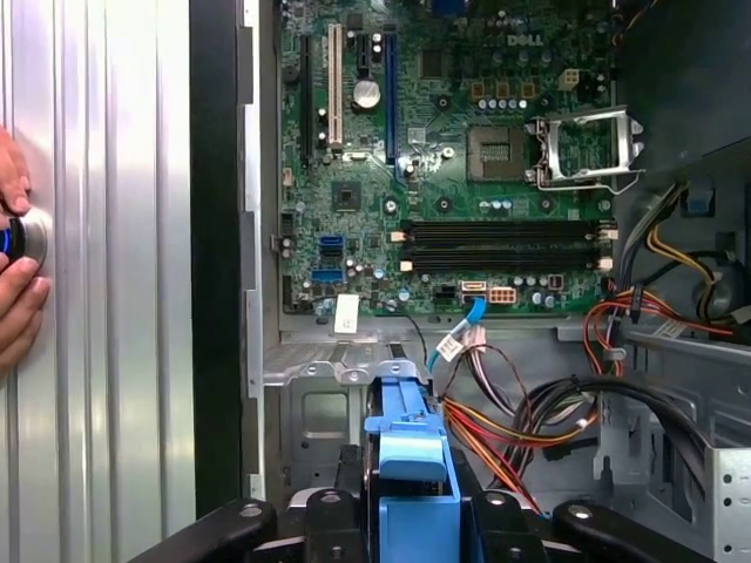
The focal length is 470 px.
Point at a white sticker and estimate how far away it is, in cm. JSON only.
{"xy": [347, 304], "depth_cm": 28.3}
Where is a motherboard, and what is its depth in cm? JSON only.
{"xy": [415, 211], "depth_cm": 33.9}
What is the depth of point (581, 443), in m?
0.349
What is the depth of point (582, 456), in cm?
35.6
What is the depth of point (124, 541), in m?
0.358
